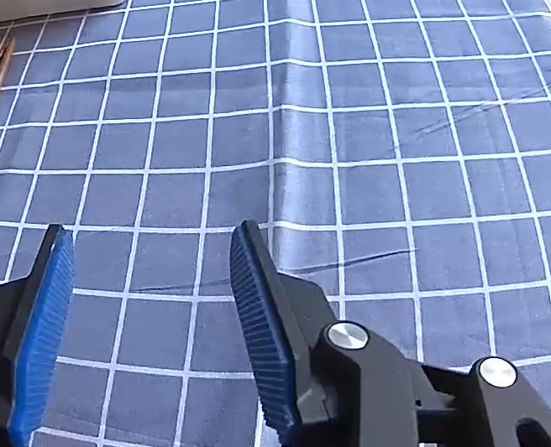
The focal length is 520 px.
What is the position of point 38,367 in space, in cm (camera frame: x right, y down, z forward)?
(-4.1, 2.8, 8.4)

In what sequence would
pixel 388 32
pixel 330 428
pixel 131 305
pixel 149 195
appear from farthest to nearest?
pixel 388 32, pixel 149 195, pixel 131 305, pixel 330 428

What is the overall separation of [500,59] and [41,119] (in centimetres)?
22.3

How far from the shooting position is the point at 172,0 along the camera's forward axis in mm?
262

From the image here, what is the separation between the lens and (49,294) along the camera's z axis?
0.324 feet

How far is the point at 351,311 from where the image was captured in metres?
0.17

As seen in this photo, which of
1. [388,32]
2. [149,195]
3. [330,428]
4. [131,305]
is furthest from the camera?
[388,32]

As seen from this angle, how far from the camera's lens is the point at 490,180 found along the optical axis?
0.19 meters

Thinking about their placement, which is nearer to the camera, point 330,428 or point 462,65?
point 330,428

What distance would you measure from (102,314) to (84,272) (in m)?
0.02

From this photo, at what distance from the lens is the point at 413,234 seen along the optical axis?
0.19m

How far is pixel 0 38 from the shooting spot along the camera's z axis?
0.26 m

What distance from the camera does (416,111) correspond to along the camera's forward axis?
0.21 m

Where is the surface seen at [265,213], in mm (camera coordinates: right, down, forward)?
(-4, -4, 194)

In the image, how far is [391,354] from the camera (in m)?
0.08

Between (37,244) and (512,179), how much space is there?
0.632 ft

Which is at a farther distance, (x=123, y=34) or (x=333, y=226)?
(x=123, y=34)

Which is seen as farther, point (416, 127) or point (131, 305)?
point (416, 127)

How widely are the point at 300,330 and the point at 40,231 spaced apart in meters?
0.15

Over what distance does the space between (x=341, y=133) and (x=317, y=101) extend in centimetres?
2.0

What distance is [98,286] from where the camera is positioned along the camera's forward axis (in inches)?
7.29

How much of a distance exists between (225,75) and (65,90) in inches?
3.21

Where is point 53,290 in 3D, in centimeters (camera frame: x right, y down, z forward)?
(-4.6, 1.5, 10.2)
